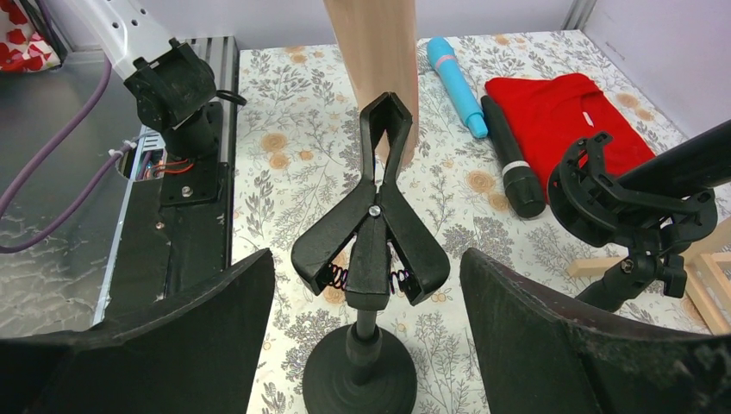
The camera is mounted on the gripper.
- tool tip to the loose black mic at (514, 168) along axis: 11 inches
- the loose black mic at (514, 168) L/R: right
